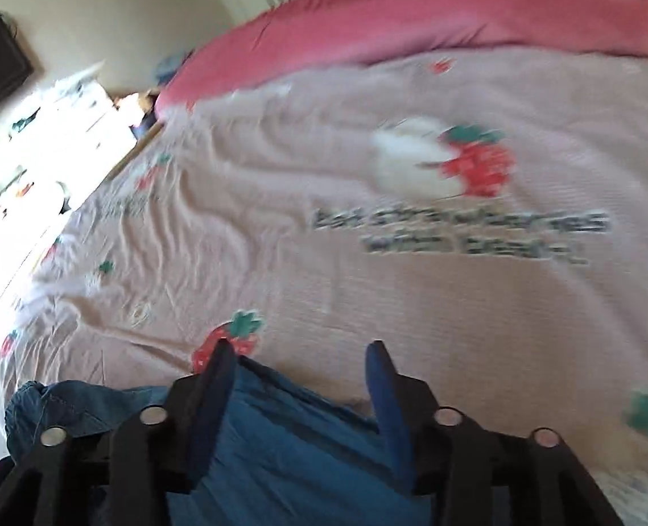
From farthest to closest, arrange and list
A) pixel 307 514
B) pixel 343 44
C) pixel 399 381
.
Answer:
pixel 343 44 > pixel 307 514 > pixel 399 381

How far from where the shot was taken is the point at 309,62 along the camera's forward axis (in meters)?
0.60

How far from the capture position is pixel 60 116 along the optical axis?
1193mm

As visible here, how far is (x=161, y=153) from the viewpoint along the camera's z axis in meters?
0.69

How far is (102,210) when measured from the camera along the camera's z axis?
632 millimetres

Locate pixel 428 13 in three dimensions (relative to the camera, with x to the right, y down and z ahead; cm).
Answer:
(18.6, -42.2, 46.2)

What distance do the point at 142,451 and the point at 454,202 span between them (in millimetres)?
287

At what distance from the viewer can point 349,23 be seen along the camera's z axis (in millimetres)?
542

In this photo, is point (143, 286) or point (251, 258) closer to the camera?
point (251, 258)

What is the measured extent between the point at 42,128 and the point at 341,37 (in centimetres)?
145.8

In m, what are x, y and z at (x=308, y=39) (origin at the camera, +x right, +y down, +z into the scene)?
(-0.024, -0.447, 0.595)

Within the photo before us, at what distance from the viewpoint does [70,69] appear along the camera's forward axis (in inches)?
56.78

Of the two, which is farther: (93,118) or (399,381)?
(93,118)

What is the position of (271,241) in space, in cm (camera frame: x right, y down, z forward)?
(-5.2, -2.1, 34.3)

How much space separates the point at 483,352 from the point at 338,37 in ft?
1.97

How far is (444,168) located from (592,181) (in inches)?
5.73

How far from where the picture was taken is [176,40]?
218.6cm

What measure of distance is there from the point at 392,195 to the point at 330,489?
0.816 ft

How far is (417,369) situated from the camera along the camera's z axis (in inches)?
8.05

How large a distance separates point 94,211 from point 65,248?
114 mm

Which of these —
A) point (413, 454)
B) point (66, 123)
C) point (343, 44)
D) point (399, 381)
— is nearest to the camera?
point (413, 454)

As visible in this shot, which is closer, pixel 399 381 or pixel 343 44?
pixel 399 381

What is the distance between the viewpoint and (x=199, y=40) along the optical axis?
240.8 cm
